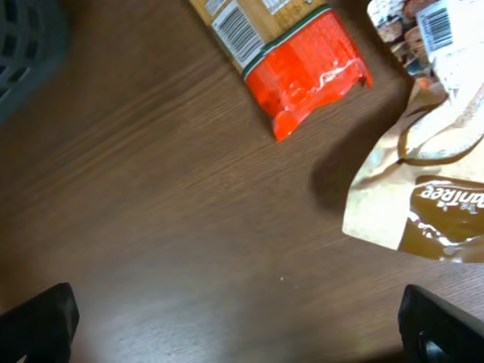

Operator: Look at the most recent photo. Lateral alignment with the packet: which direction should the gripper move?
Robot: right
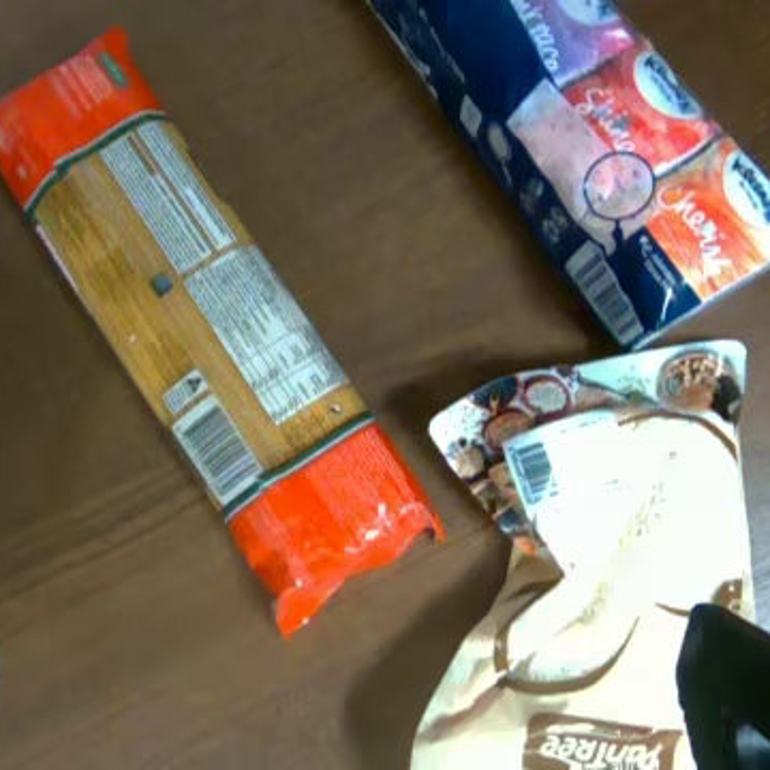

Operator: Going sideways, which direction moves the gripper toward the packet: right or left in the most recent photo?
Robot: left
